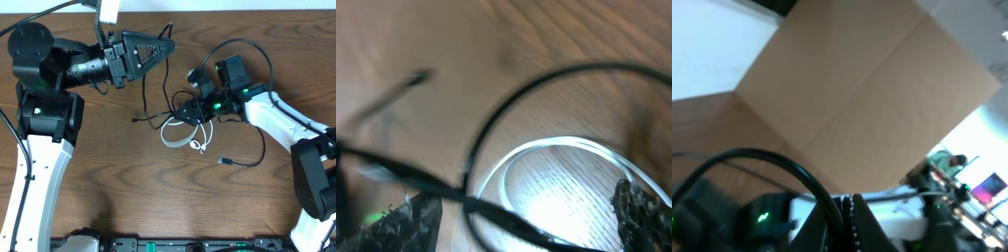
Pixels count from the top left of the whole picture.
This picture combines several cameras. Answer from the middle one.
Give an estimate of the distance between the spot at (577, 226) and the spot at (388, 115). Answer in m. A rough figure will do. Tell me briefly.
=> The distance from the spot at (577, 226) to the spot at (388, 115) is 0.32 meters.
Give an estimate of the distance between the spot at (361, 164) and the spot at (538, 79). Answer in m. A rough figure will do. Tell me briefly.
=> The distance from the spot at (361, 164) to the spot at (538, 79) is 0.35 meters.
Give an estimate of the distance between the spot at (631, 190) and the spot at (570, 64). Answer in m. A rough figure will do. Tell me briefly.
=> The distance from the spot at (631, 190) to the spot at (570, 64) is 0.12 meters.
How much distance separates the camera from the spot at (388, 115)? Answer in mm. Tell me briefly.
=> The spot at (388, 115) is at a depth of 359 millimeters.
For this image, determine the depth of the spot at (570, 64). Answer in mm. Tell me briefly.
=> Looking through the camera, the spot at (570, 64) is about 177 millimeters away.
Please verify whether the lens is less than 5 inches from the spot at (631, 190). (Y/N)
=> Y.
